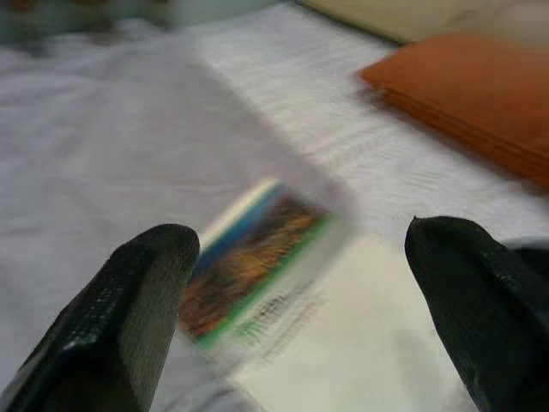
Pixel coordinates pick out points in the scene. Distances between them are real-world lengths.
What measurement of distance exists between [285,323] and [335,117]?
0.398 meters

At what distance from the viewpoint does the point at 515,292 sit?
2.41 inches

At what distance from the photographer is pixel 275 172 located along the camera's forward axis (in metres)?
0.462

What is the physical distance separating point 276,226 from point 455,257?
1.023 ft

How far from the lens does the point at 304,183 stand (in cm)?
44.8

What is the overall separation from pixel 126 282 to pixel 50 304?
0.334 metres

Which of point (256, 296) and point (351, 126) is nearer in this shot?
point (256, 296)

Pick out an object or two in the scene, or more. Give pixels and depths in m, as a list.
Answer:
- book (283, 292): 0.329 m

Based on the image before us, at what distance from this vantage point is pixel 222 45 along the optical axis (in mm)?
807

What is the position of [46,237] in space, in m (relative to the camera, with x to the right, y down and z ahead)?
(-0.263, 0.035, 0.389)

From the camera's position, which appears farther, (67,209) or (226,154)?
(226,154)

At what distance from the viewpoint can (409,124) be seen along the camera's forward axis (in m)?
0.576

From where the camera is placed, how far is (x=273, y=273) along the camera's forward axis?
0.345 meters

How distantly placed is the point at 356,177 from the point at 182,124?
0.283 meters

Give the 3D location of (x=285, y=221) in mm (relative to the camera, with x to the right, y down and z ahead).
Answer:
(8, 18, 390)

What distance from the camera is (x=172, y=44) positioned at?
2.506 feet

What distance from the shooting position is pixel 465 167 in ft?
1.634

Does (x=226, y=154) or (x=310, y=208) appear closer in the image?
(x=310, y=208)
